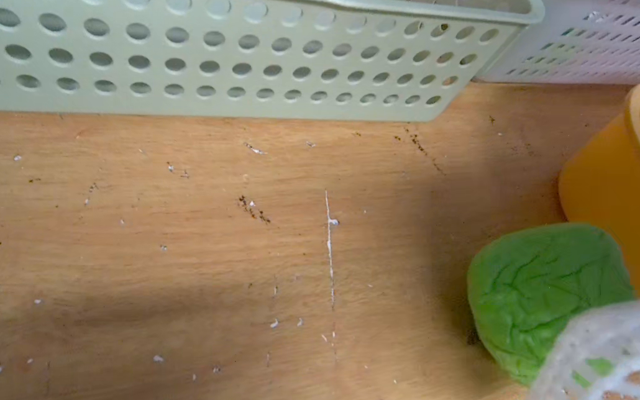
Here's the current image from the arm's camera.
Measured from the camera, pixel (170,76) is 185 millimetres away.
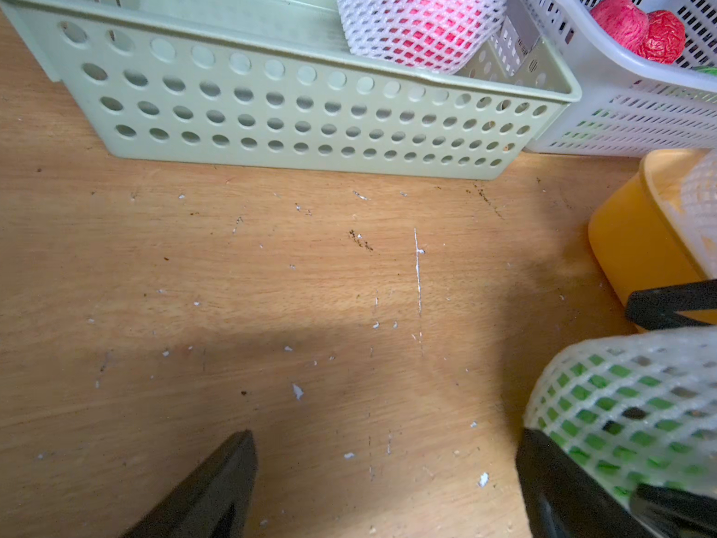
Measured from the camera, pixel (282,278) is 183 millimetres away.
